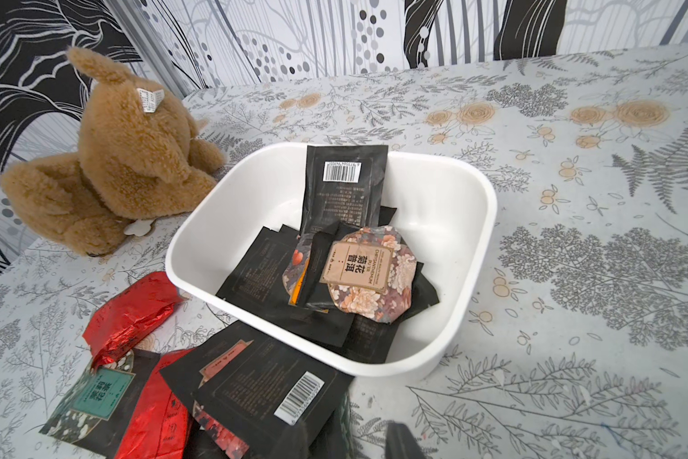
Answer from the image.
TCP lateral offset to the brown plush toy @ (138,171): Left: 0.238 m.
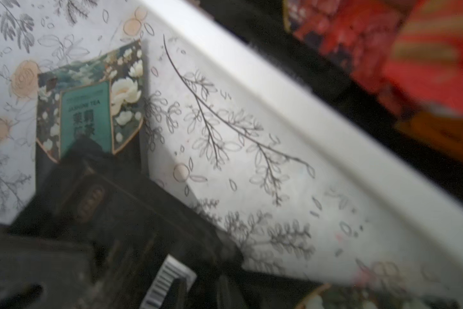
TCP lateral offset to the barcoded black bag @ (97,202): Left: 0.042 m.
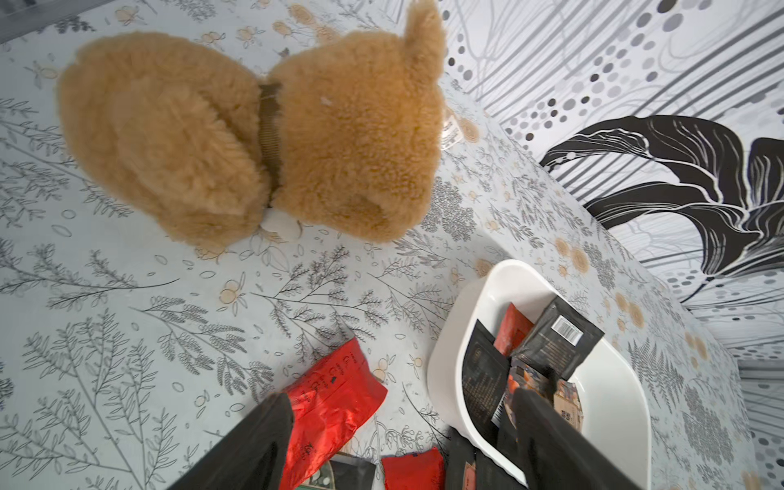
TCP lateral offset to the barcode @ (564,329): Right: 0.176 m.
